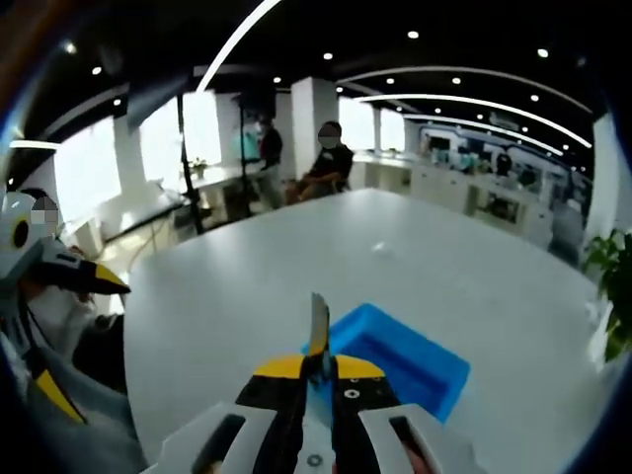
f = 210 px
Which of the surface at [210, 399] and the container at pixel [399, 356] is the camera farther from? Probably the container at pixel [399, 356].
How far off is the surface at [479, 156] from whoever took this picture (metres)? It's about 3.299 metres away.
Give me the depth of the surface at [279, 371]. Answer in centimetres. Maybe 8.0 centimetres.
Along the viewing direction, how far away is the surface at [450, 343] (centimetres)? Close to 25.6 centimetres.
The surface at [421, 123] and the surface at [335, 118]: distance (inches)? About 116.0 inches, straight-line.
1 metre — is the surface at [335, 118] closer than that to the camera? Nope.
